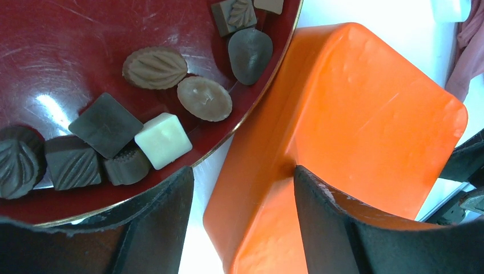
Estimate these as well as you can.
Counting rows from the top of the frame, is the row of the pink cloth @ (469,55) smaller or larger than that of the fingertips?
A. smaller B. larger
A. smaller
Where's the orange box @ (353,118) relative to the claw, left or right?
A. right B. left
A. right
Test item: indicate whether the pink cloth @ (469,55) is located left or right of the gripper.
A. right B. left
A. right
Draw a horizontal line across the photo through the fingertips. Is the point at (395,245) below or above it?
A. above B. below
B. below
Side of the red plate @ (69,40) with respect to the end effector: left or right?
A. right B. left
B. left
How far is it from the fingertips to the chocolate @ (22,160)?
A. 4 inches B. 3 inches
A. 4 inches
